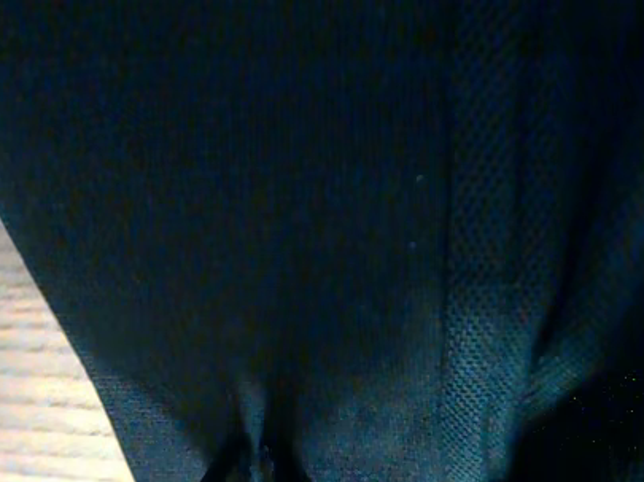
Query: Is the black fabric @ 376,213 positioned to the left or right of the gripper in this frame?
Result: Right.
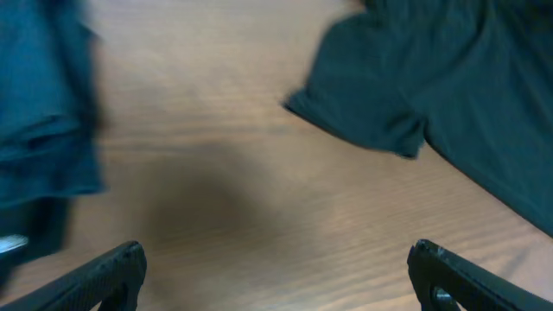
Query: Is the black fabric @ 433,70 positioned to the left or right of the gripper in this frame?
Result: Right.
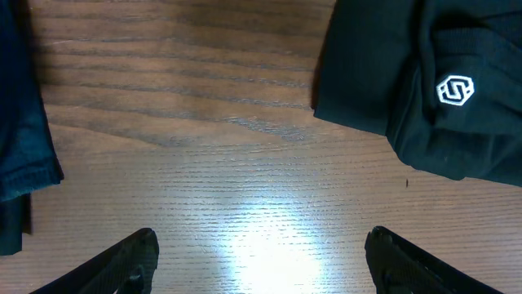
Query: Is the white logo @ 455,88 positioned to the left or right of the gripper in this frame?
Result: Right.
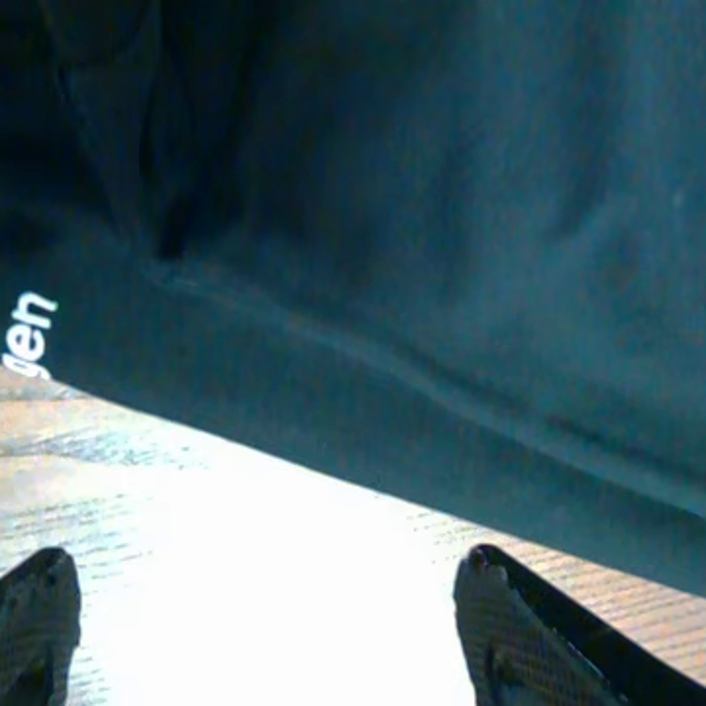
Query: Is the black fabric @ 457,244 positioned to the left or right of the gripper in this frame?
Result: Right.
